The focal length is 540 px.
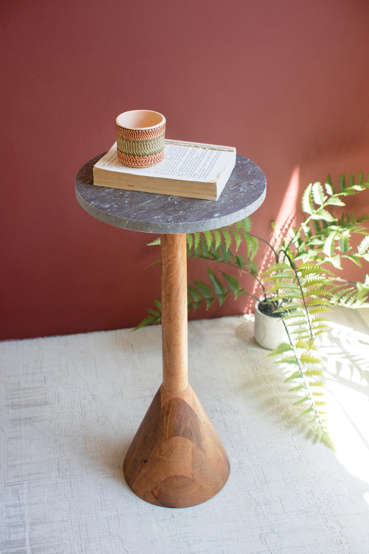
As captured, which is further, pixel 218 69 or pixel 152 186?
pixel 218 69

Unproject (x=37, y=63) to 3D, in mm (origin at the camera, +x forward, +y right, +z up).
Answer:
(1645, -447, 650)

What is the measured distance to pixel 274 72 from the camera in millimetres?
1771

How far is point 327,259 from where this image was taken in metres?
1.86

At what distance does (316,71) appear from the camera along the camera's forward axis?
1799mm

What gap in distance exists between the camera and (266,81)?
70.2 inches

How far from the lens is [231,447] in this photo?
1683mm

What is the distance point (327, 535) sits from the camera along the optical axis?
4.73 ft

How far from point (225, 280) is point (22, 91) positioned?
39.8 inches

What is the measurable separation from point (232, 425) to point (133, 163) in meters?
0.98

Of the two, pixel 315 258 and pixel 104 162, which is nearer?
pixel 104 162

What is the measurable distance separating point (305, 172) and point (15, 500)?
145 centimetres

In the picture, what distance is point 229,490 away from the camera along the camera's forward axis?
156 cm

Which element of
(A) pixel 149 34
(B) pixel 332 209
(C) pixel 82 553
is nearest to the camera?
(C) pixel 82 553

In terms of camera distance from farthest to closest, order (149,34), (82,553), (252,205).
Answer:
1. (149,34)
2. (82,553)
3. (252,205)

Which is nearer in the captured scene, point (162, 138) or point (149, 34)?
point (162, 138)

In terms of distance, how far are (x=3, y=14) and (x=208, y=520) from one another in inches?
60.9

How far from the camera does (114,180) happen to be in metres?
1.17

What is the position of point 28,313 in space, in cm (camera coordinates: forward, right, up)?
(209, -60, -14)

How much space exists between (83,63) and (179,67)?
0.30m

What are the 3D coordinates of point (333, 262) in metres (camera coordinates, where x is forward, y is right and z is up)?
(1.83, 0.50, 0.05)

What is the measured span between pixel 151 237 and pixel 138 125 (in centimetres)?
78

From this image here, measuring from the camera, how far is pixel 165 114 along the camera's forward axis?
5.86ft
